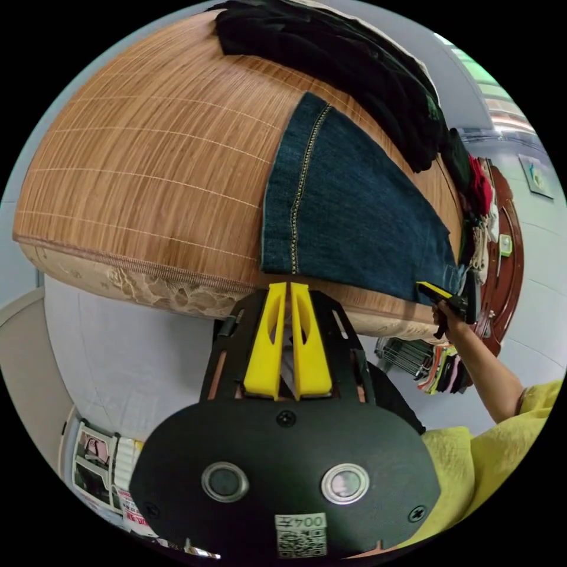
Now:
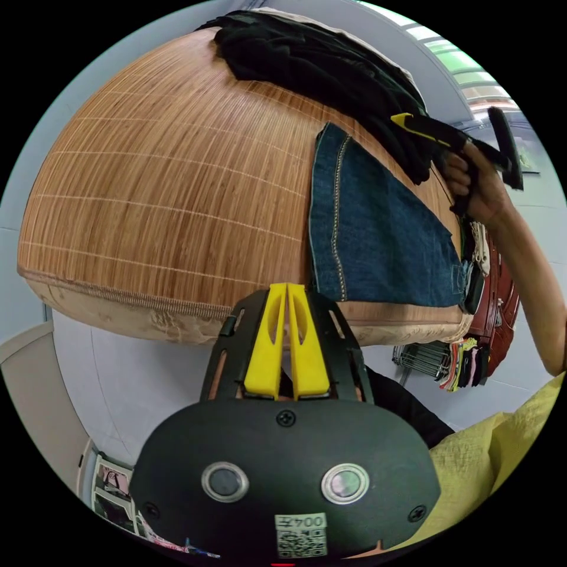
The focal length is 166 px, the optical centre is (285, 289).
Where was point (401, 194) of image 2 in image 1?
[393, 175]
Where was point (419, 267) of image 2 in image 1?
[405, 257]
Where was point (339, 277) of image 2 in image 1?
[291, 248]
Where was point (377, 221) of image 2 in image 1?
[356, 197]
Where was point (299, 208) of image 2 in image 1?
[260, 173]
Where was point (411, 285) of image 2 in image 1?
[392, 274]
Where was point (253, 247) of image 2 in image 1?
[202, 210]
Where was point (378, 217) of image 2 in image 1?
[358, 193]
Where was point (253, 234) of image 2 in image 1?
[204, 197]
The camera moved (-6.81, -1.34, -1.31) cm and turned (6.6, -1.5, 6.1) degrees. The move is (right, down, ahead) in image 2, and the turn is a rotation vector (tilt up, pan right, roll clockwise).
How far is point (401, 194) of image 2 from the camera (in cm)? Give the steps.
In image 1: (393, 175)
Lens distortion: too large to triangulate
Estimated depth ~ 33.6 cm
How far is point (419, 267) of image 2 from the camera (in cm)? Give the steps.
In image 1: (405, 257)
Lens distortion: too large to triangulate
Estimated depth ~ 40.0 cm
